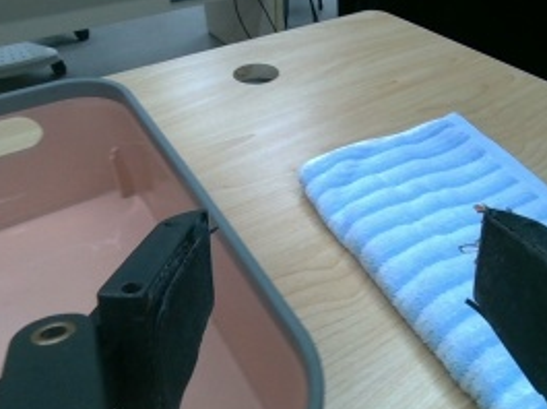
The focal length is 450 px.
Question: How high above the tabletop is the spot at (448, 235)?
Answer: It's 17 millimetres up.

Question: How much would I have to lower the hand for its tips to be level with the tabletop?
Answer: The tips are 137 millimetres up.

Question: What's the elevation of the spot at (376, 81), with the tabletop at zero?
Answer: Its height is 0 millimetres.

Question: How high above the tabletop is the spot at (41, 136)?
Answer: Its height is 59 millimetres.

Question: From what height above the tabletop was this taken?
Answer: It's 220 millimetres up.

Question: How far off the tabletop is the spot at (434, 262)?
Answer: Its height is 22 millimetres.

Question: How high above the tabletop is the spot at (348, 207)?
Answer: It's 17 millimetres up.

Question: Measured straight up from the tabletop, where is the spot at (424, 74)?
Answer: It's 0 millimetres up.

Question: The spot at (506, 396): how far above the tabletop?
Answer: It's 18 millimetres up.

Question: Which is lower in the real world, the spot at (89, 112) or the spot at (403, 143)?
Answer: It's the spot at (403, 143).

